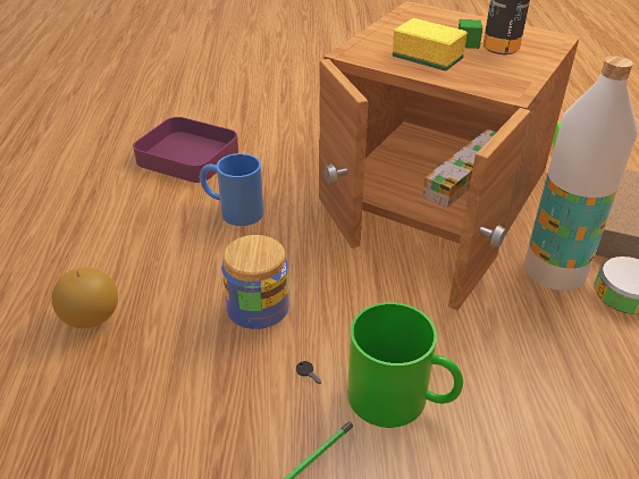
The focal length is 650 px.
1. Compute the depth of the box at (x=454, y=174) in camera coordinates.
101.2 cm
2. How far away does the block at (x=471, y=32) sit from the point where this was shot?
92.5 cm
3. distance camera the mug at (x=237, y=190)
95.5 cm
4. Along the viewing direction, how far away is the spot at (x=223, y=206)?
98.9 cm
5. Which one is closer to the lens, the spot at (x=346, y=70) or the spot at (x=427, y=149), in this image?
the spot at (x=346, y=70)
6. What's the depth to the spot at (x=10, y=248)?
95.3 cm
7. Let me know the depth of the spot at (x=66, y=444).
69.8 cm
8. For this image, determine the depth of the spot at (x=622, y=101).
73.3 cm
